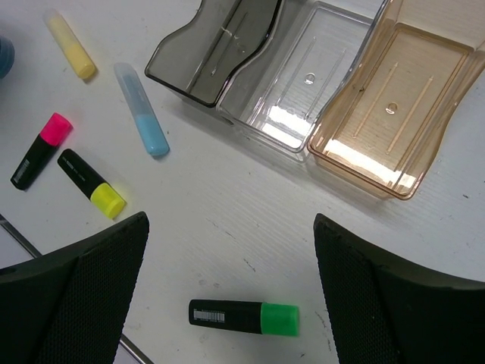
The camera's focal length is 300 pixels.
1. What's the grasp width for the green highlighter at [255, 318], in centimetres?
2.6
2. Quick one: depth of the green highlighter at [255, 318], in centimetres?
26.4
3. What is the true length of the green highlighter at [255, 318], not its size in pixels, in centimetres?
10.5
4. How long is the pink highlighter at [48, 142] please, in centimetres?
10.7
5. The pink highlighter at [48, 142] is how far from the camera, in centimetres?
35.3
